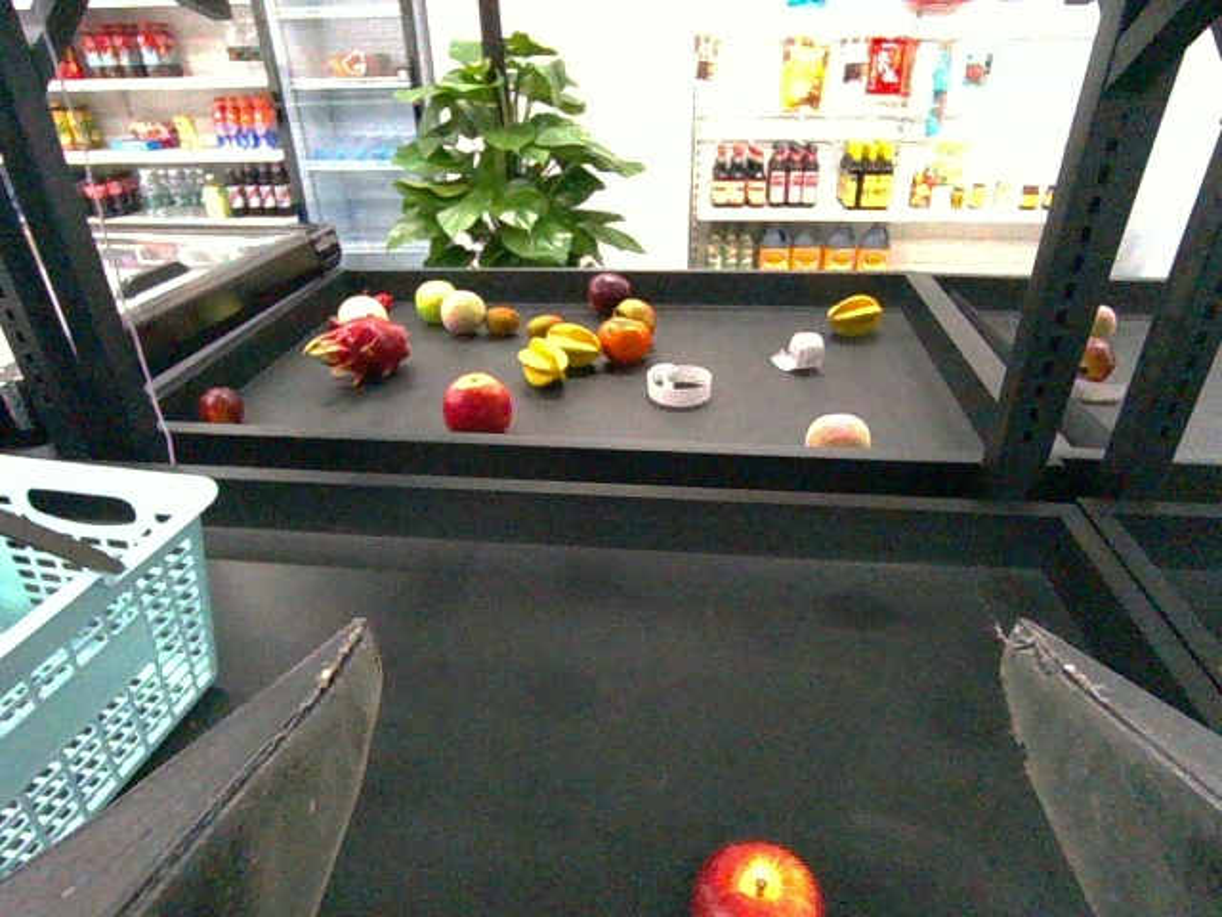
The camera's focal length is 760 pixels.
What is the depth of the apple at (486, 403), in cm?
102.1
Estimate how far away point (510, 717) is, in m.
0.64
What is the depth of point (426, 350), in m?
1.35
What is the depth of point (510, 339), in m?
1.39
